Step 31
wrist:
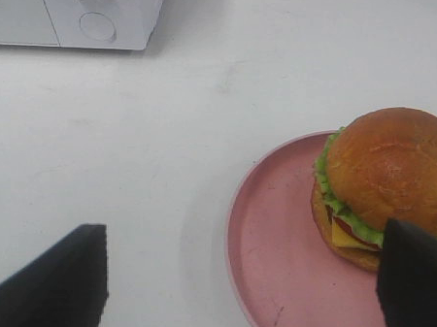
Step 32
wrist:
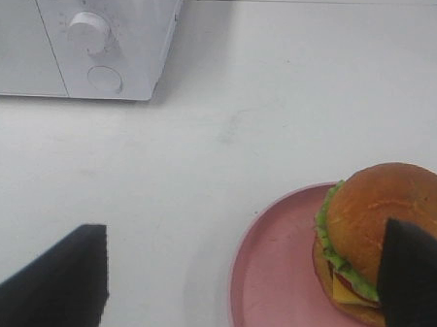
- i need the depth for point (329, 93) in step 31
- Maybe 492 mm.
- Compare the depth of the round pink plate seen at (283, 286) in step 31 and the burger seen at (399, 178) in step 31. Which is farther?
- I'd go with the round pink plate.
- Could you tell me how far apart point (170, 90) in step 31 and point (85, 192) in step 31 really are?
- Approximately 140 mm.
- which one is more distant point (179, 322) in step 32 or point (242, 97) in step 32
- Point (242, 97) in step 32 is the farther one.
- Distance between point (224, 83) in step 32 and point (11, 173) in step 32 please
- I get 251 mm.
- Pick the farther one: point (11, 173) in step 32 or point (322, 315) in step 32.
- Point (11, 173) in step 32 is deeper.
